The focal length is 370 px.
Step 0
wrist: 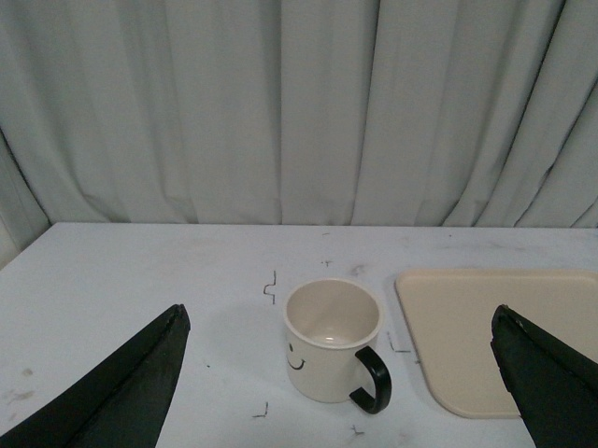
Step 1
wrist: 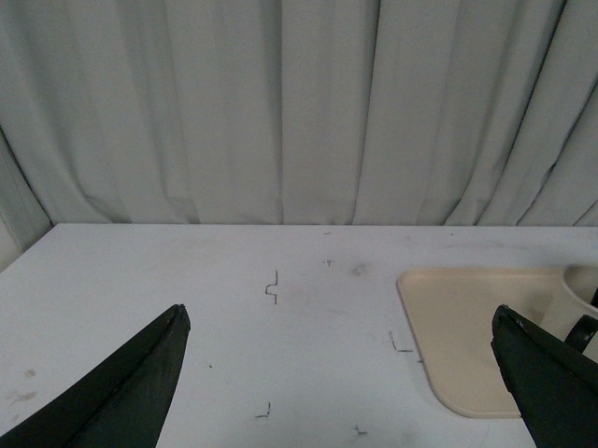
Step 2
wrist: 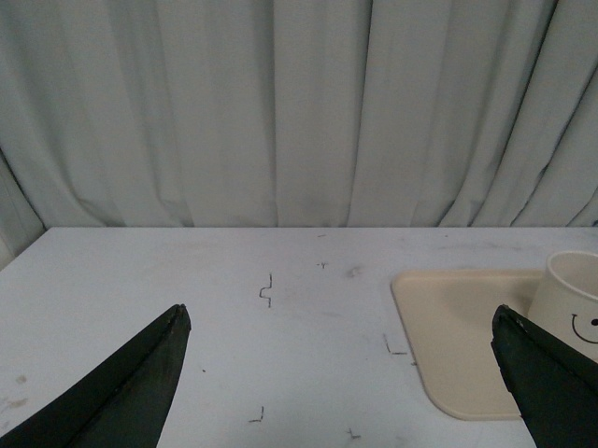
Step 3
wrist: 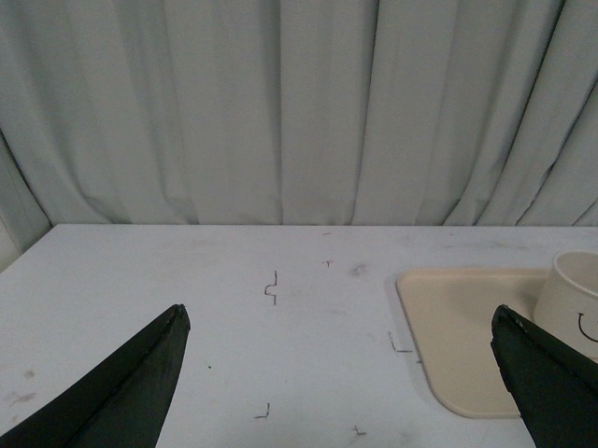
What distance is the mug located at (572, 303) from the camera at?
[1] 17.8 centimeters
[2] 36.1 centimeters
2
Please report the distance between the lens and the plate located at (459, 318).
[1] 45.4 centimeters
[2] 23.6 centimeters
1
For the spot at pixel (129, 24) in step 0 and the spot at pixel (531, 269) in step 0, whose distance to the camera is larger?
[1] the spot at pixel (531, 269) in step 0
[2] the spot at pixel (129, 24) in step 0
1
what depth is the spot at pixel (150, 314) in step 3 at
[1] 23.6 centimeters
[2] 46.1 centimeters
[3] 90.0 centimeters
2
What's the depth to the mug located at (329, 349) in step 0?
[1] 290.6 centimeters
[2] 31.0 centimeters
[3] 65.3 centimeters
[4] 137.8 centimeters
2
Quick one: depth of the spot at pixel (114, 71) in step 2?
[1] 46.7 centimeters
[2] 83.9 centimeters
1
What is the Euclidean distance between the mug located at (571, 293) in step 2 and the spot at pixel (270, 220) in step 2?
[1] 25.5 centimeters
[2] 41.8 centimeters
2
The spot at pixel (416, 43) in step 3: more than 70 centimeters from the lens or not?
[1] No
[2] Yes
1
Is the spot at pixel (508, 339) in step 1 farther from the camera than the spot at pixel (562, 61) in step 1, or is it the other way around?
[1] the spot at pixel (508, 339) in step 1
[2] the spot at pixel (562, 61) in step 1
2
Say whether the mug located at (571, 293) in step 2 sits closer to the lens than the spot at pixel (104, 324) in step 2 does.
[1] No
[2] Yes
2
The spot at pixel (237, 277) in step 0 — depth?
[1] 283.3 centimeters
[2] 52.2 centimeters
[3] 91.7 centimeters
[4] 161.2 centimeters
2
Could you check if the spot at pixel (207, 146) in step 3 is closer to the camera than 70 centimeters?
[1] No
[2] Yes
2
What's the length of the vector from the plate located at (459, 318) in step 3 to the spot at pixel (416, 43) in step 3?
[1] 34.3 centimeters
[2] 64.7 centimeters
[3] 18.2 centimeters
1
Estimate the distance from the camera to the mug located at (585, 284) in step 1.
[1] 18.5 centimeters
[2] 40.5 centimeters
2
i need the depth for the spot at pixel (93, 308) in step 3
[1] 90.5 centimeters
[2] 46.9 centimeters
2
